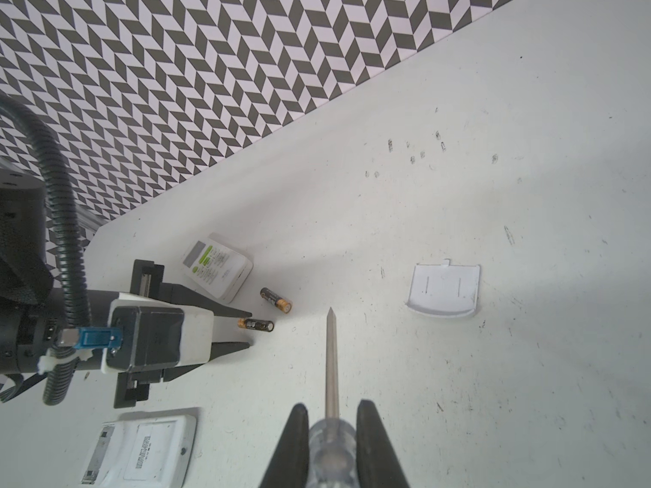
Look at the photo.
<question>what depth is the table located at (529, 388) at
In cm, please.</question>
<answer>15.7</answer>
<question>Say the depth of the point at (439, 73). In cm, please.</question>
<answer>36.7</answer>
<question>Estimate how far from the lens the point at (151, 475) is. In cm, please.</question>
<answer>24.7</answer>
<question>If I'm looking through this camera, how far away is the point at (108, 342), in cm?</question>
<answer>15.2</answer>
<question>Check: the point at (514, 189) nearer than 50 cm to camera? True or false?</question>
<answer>true</answer>
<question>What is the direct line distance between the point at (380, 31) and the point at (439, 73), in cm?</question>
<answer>11.2</answer>
